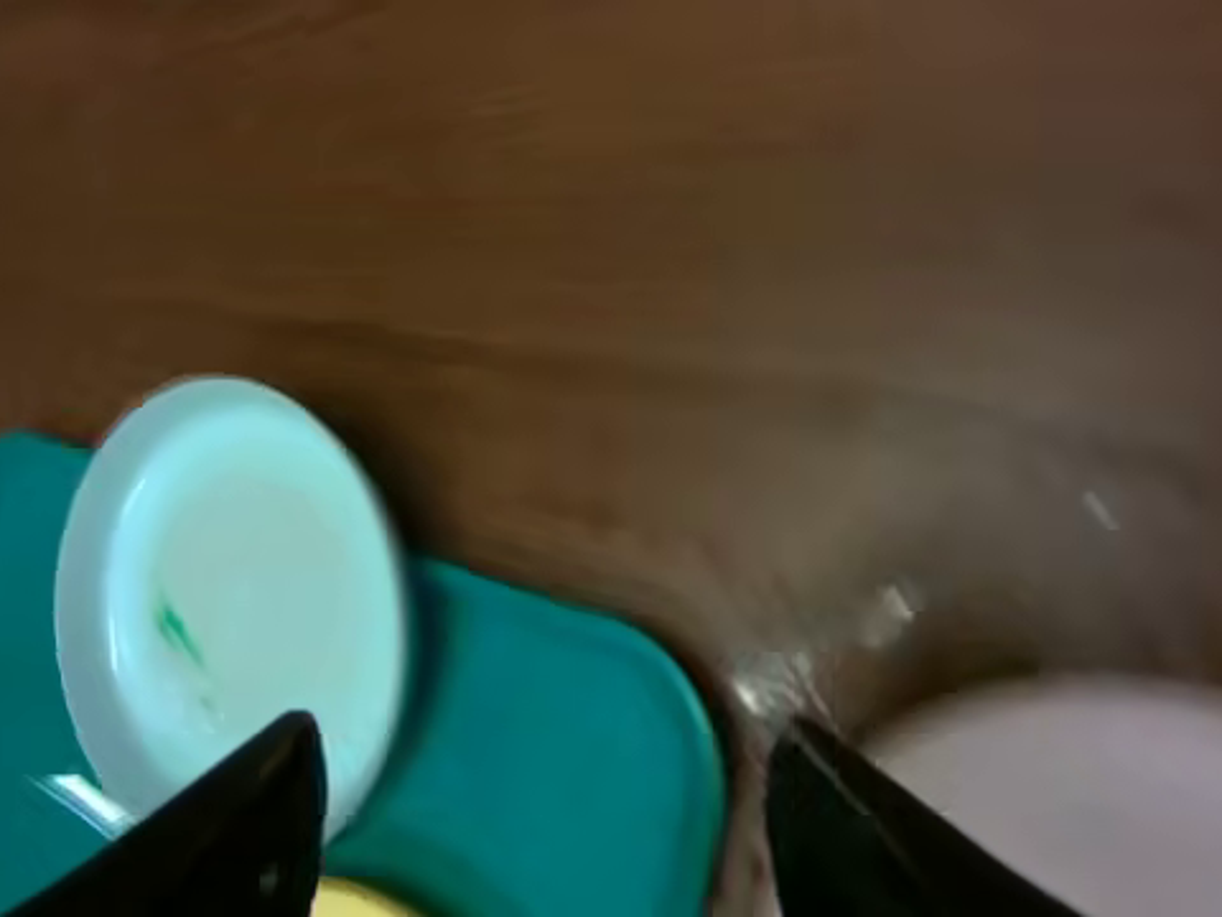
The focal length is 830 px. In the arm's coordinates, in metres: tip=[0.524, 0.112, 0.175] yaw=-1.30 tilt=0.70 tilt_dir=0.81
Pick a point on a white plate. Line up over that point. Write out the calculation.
White plate: at (1113, 790)
Spot straight below the gripper: (777, 651)
Offset right in the image ≈ 0.086 m
Offset up in the image ≈ -0.033 m
Image right, in the arm's axes = (cos(yaw), sin(yaw)) = (cos(-1.30), sin(-1.30)) = (0.267, -0.964)
Image up, in the arm's axes = (-sin(yaw), cos(yaw)) = (0.964, 0.267)
Move = offset right × image right + offset up × image up = 0.086 × (0.267, -0.964) + (-0.033) × (0.964, 0.267) = (-0.009, -0.092) m
New position = tip + move = (0.524, 0.112) + (-0.009, -0.092) = (0.515, 0.020) m
Distance to move = √((-0.009)² + (-0.092)²) = 0.092 m
Lined up already (within 0.02 m)? 0.092 ≥ 0.02, so no
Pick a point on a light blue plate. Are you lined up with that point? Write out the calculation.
Light blue plate: at (232, 599)
Spot straight below the gripper: (777, 651)
Offset right in the image ≈ -0.219 m
Offset up in the image ≈ 0.014 m
Image right, in the arm's axes = (cos(yaw), sin(yaw)) = (cos(-1.30), sin(-1.30)) = (0.267, -0.964)
Image up, in the arm's axes = (-sin(yaw), cos(yaw)) = (0.964, 0.267)
Move = offset right × image right + offset up × image up = -0.219 × (0.267, -0.964) + 0.014 × (0.964, 0.267) = (-0.045, 0.215) m
New position = tip + move = (0.524, 0.112) + (-0.045, 0.215) = (0.479, 0.327) m
Distance to move = √((-0.045)² + 0.215²) = 0.220 m
Lined up (within 0.02 m)? 0.220 ≥ 0.02, so no
